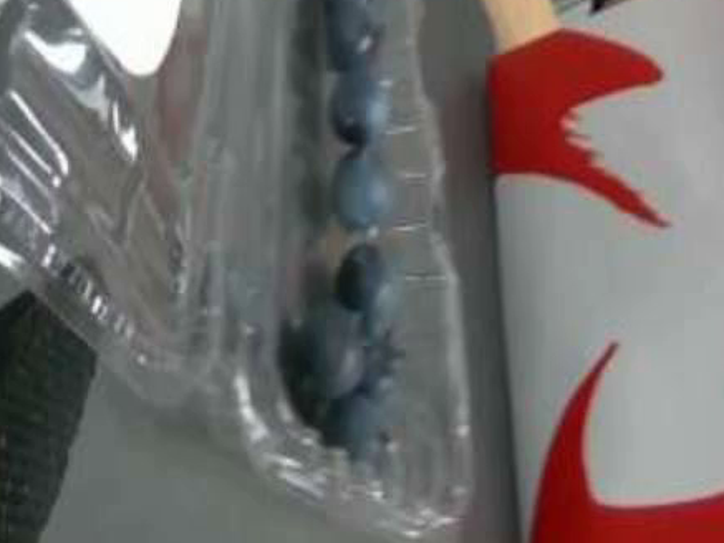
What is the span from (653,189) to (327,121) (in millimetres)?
191

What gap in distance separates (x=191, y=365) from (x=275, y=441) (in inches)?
1.19

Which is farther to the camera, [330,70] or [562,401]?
[562,401]

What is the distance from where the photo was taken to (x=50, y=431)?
0.326 ft

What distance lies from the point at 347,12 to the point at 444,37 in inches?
5.72

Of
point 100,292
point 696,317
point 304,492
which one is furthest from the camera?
point 696,317

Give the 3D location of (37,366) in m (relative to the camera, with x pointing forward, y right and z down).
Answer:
(0.094, -0.038, 0.008)

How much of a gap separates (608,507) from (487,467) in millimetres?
52

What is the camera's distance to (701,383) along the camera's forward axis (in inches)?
12.80

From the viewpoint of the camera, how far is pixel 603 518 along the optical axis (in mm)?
329

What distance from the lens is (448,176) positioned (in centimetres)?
34.6

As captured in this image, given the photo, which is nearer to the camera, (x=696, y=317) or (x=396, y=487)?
(x=396, y=487)

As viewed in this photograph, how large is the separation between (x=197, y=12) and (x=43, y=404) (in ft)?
0.381

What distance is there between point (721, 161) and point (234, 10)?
9.74 inches

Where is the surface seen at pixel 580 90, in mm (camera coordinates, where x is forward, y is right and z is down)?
(422, 117, -73)

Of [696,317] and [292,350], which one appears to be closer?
[292,350]

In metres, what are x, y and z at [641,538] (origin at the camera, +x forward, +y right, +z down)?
(0.318, 0.109, 0.077)

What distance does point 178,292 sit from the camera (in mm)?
168

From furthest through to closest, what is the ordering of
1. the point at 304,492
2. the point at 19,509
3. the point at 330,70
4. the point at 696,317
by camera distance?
the point at 696,317
the point at 330,70
the point at 304,492
the point at 19,509

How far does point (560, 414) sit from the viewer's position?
1.164 ft

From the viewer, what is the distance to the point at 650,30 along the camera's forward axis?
421 mm

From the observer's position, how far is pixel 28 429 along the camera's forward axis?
93 mm

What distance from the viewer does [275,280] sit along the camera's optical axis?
204mm
